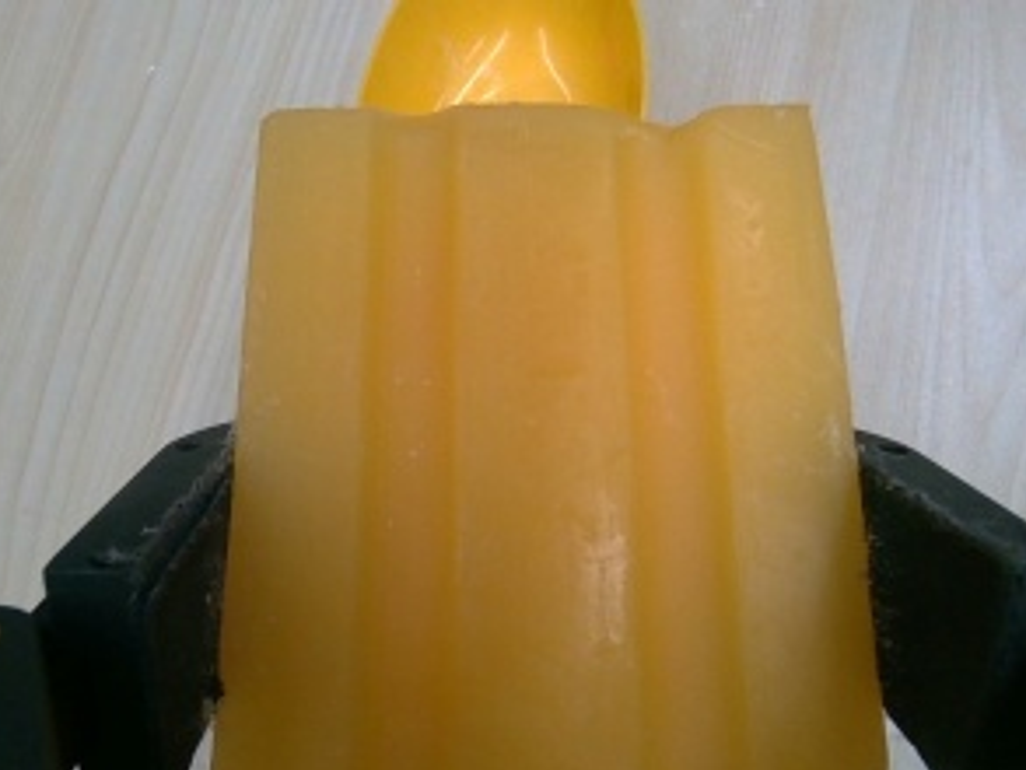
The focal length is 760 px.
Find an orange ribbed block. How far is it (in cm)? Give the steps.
Position in the image: (548, 656)
Endpoints: (239, 472), (852, 472)
Apparent span = 852 - 239 = 613 px
True span ≈ 6.4 cm
Distance from the camera = focal length × true span / apparent span = 760 × 6.4 / 613 = 7.9 cm
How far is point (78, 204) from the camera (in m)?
0.288
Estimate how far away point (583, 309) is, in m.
0.081
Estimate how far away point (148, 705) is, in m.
0.066
